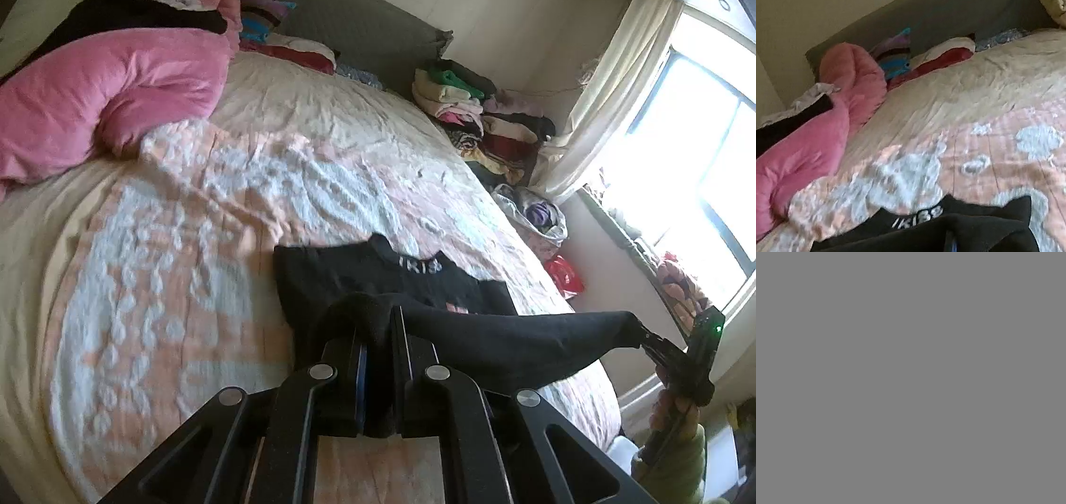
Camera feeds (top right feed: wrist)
| depth to the spot at pixel (x=782, y=86) | 284 cm |
| more distant: the spot at pixel (x=886, y=59) or the spot at pixel (x=963, y=190) | the spot at pixel (x=886, y=59) |
| the spot at pixel (x=786, y=42) z-depth | 261 cm |
| the spot at pixel (x=758, y=59) to the spot at pixel (x=884, y=136) dist | 259 cm |
| lens-to-spot at pixel (x=1003, y=165) distance | 47 cm |
